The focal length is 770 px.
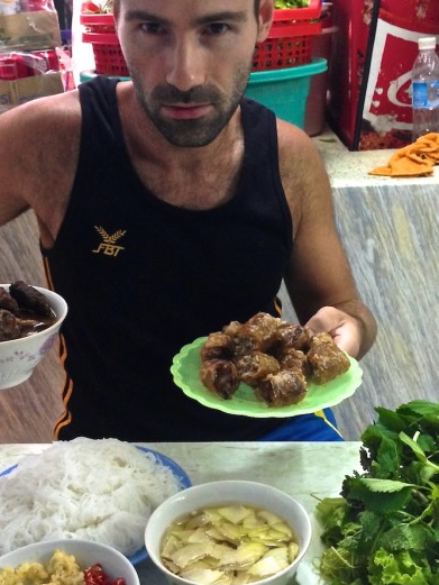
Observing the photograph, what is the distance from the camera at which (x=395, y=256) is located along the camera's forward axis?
2.77 metres

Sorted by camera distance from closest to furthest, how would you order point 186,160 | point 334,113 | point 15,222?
point 186,160
point 15,222
point 334,113

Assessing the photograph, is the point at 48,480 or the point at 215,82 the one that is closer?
the point at 48,480

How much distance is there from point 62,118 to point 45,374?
1.22m

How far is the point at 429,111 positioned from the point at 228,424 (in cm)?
159

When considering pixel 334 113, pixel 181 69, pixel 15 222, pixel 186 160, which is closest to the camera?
pixel 181 69

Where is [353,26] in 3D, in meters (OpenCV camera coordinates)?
(0.52, -1.03, 2.98)

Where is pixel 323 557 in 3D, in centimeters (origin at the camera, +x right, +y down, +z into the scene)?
(17, 42, 122)

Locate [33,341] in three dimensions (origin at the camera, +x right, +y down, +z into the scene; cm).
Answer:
(-32, 8, 133)

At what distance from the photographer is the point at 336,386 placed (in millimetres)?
1456

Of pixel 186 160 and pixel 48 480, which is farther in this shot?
pixel 186 160

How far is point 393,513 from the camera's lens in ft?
3.82

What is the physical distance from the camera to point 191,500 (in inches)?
51.7

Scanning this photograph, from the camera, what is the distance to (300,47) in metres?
2.64

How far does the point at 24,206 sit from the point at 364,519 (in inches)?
53.7

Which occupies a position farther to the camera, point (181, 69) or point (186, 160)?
point (186, 160)

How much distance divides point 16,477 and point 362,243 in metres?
1.69

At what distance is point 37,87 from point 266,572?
2.17 m

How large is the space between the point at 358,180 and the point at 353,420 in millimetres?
942

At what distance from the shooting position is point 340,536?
1.26 m

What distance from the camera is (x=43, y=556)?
118 centimetres

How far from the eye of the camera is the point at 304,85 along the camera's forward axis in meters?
2.69

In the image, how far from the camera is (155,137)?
2.02 meters
